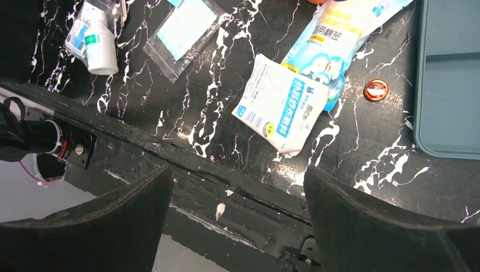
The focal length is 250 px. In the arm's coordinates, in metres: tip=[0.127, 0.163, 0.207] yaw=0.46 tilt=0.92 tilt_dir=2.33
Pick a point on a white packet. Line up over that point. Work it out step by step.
White packet: pixel (283, 105)
Spot straight below the gripper: (286, 151)
Offset right in the image ≈ -0.003 m
Offset up in the image ≈ 0.059 m
Image right, in the arm's axes = (cos(yaw), sin(yaw)) = (cos(0.46), sin(0.46)) = (0.896, 0.444)
Image up, in the arm's axes = (-sin(yaw), cos(yaw)) = (-0.444, 0.896)
Move = offset right × image right + offset up × image up = -0.003 × (0.896, 0.444) + 0.059 × (-0.444, 0.896) = (-0.029, 0.052) m
Goal = tip + move = (0.127, 0.163) + (-0.029, 0.052) = (0.098, 0.215) m
Length of the move = √((-0.029)² + 0.052²) = 0.060 m
Lined up to begin with (within 0.02 m)? 0.060 ≥ 0.02, so no
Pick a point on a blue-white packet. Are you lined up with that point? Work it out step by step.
Blue-white packet: pixel (339, 39)
Spot straight below the gripper: (286, 151)
Offset right in the image ≈ 0.064 m
Offset up in the image ≈ 0.131 m
Image right, in the arm's axes = (cos(yaw), sin(yaw)) = (cos(0.46), sin(0.46)) = (0.896, 0.444)
Image up, in the arm's axes = (-sin(yaw), cos(yaw)) = (-0.444, 0.896)
Move = offset right × image right + offset up × image up = 0.064 × (0.896, 0.444) + 0.131 × (-0.444, 0.896) = (-0.001, 0.146) m
Goal = tip + move = (0.127, 0.163) + (-0.001, 0.146) = (0.126, 0.309) m
Length of the move = √((-0.001)² + 0.146²) = 0.146 m
Lined up (within 0.02 m)? 0.146 ≥ 0.02, so no
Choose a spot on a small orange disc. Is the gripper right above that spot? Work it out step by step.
Small orange disc: pixel (376, 89)
Spot straight below the gripper: (286, 151)
Offset right in the image ≈ 0.105 m
Offset up in the image ≈ 0.074 m
Image right, in the arm's axes = (cos(yaw), sin(yaw)) = (cos(0.46), sin(0.46)) = (0.896, 0.444)
Image up, in the arm's axes = (-sin(yaw), cos(yaw)) = (-0.444, 0.896)
Move = offset right × image right + offset up × image up = 0.105 × (0.896, 0.444) + 0.074 × (-0.444, 0.896) = (0.061, 0.113) m
Goal = tip + move = (0.127, 0.163) + (0.061, 0.113) = (0.188, 0.276) m
Length of the move = √(0.061² + 0.113²) = 0.128 m
Lined up (within 0.02 m)? 0.128 ≥ 0.02, so no
